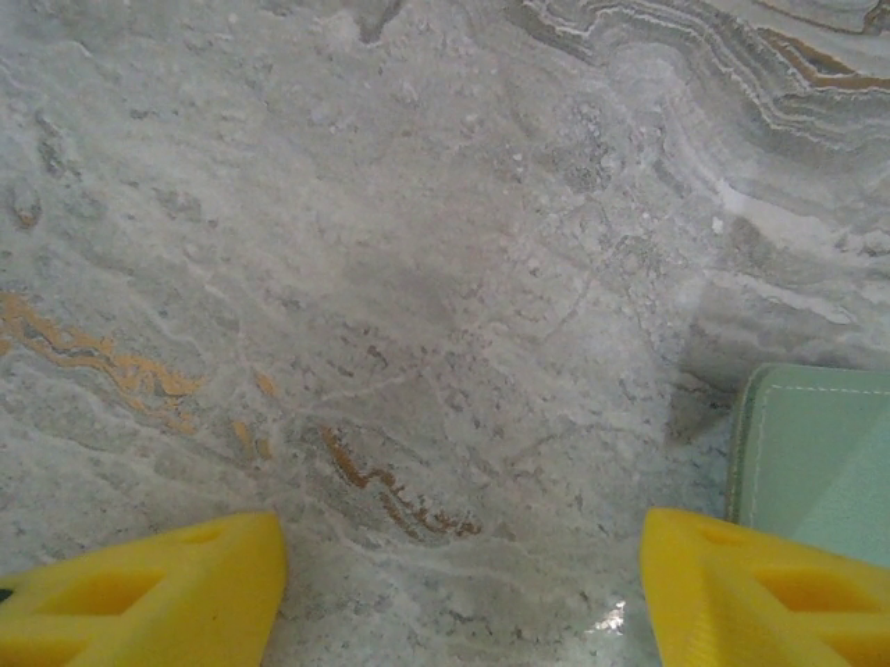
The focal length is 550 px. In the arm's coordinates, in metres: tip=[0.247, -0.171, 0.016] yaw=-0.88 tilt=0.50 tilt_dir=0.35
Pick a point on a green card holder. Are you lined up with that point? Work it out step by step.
Green card holder: pixel (811, 430)
Going straight down, the gripper lands at: (454, 530)
Offset right in the image ≈ 0.064 m
Offset up in the image ≈ 0.017 m
Image right, in the arm's axes = (cos(yaw), sin(yaw)) = (cos(-0.88), sin(-0.88)) = (0.637, -0.771)
Image up, in the arm's axes = (-sin(yaw), cos(yaw)) = (0.771, 0.637)
Move = offset right · image right + offset up · image up = 0.064 · (0.637, -0.771) + 0.017 · (0.771, 0.637) = (0.054, -0.039) m
Target = tip + move = (0.247, -0.171) + (0.054, -0.039) = (0.301, -0.210) m
Distance to move = √(0.054² + (-0.039)²) = 0.067 m
Lined up (within 0.02 m)? 0.067 ≥ 0.02, so no
